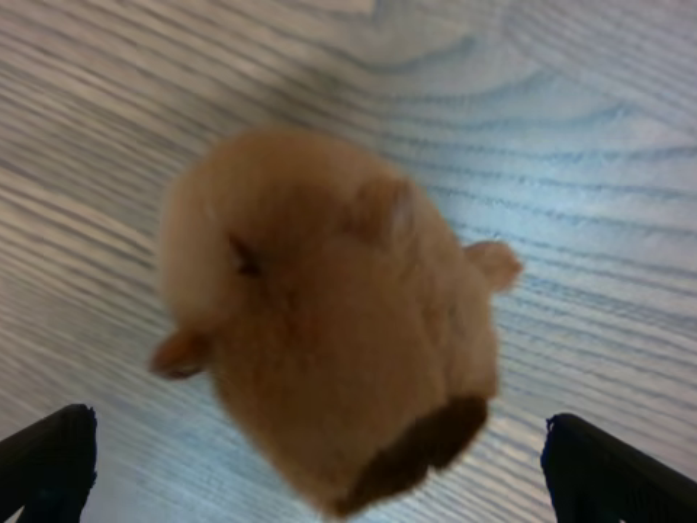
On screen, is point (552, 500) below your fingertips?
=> yes
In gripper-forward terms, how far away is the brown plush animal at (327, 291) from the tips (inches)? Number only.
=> 0.3
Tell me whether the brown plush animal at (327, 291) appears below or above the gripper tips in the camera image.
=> above
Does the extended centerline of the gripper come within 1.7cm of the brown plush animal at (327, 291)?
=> no
